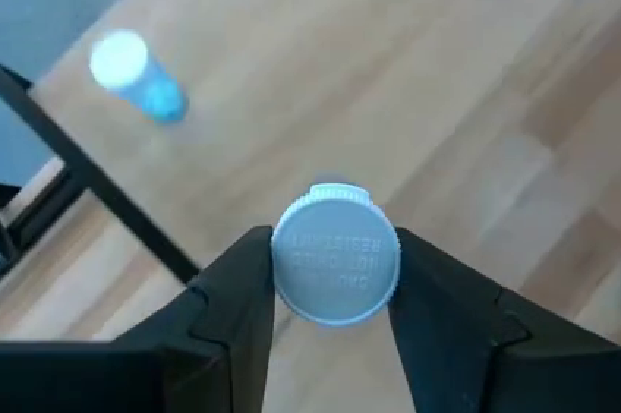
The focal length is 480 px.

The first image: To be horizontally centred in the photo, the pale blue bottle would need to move right.
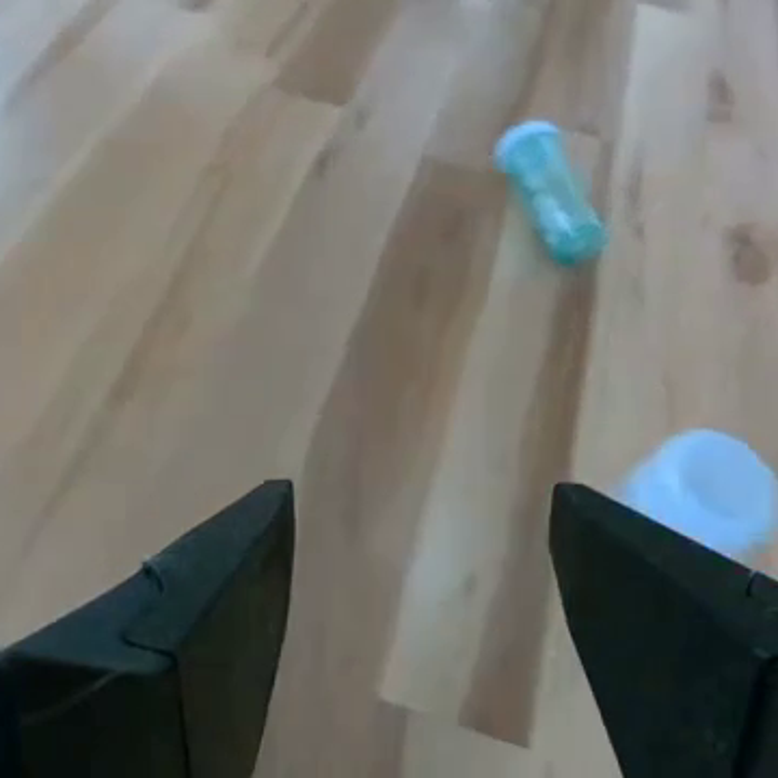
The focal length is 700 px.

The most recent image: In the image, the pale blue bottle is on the right.
